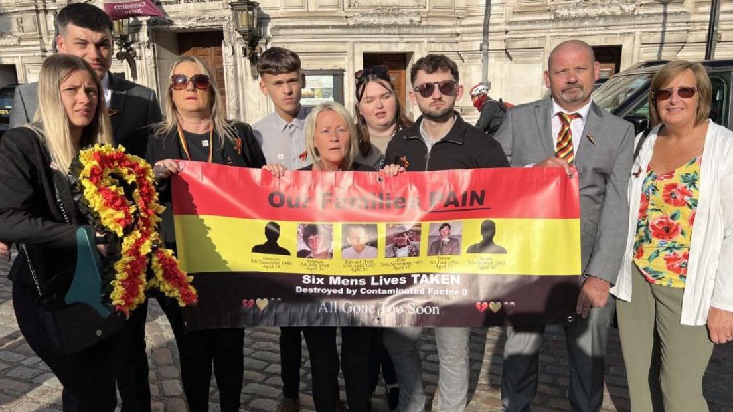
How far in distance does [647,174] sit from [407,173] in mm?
1376

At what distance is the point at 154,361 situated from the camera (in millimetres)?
4336

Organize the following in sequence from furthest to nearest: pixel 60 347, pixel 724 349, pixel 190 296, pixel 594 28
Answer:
pixel 594 28 > pixel 724 349 > pixel 190 296 > pixel 60 347

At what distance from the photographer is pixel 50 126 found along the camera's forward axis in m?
2.34

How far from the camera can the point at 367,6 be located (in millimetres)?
15461

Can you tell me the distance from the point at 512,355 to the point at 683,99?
72.2 inches

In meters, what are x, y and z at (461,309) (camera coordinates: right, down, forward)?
(0.59, 0.64, 3.05)

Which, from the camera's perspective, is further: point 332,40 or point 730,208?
point 332,40

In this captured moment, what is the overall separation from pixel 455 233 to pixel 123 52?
53.7ft

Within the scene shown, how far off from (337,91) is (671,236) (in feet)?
45.4

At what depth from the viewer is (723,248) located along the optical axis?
259cm

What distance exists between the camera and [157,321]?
17.0ft

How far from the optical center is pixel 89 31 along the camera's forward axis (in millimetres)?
3213

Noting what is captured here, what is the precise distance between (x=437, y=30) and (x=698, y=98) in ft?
46.2

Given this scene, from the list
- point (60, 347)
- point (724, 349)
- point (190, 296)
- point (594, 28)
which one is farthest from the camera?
point (594, 28)

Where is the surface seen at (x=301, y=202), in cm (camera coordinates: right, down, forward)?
(-41, -2, 310)

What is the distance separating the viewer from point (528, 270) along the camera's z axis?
9.98 ft

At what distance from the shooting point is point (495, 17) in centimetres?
1537

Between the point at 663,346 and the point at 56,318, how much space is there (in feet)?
10.6

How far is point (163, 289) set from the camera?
107 inches

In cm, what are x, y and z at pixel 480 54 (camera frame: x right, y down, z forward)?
(367, -486, 1573)

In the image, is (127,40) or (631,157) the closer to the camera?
(631,157)

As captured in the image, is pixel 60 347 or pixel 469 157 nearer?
pixel 60 347
